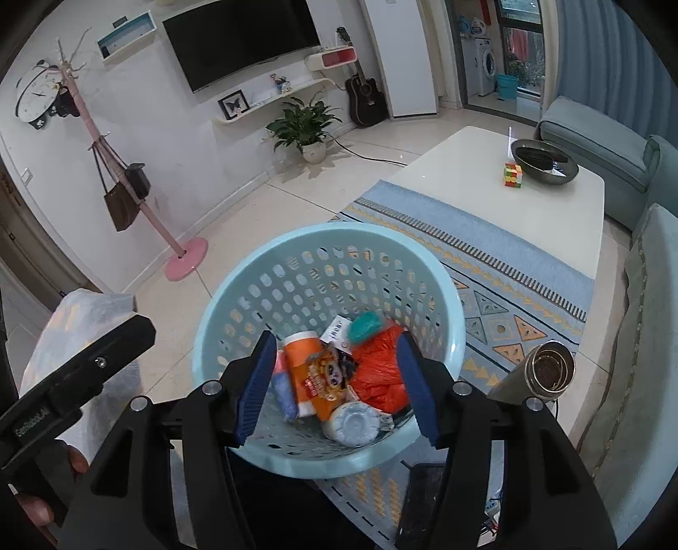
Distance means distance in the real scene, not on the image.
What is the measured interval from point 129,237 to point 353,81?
220.1 cm

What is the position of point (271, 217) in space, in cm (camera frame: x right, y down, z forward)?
(-40.8, -35.5, 154.1)

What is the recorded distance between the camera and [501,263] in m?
0.491

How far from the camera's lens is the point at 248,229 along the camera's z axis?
5.015 feet

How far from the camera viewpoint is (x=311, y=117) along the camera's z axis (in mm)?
1574

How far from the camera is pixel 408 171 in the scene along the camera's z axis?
794 mm

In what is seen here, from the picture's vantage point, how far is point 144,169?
1234 millimetres

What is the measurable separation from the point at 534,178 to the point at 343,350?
77.7 cm

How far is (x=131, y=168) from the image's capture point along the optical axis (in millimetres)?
1018

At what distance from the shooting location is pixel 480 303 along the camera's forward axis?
0.453 metres

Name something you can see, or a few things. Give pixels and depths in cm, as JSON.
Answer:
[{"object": "white tabletop", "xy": [466, 169], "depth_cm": 73.0}, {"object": "card box", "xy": [337, 332], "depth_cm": 39.0}, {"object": "patterned rug", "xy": [500, 237], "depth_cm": 53.2}, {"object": "teal packet", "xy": [365, 326], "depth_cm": 34.6}, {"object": "pale round container", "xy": [351, 423], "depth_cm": 22.6}]

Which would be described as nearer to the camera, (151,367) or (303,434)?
(303,434)

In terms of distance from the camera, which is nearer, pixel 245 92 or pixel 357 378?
pixel 357 378

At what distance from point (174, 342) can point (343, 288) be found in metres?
1.181

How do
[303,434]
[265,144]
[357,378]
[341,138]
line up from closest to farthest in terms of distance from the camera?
[303,434], [357,378], [265,144], [341,138]

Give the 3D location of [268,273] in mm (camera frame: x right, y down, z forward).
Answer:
(-89, -2, 326)

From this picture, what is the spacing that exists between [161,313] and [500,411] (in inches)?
65.38

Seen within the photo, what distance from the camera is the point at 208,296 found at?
4.121ft
